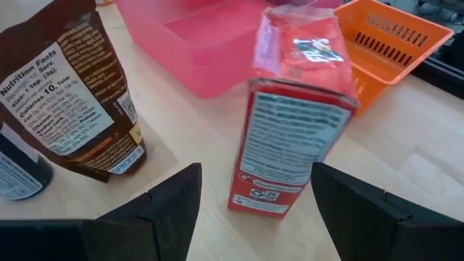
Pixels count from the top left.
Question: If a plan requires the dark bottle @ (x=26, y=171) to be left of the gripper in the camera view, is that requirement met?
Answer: yes

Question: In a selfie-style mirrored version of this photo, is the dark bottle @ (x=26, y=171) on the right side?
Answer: yes

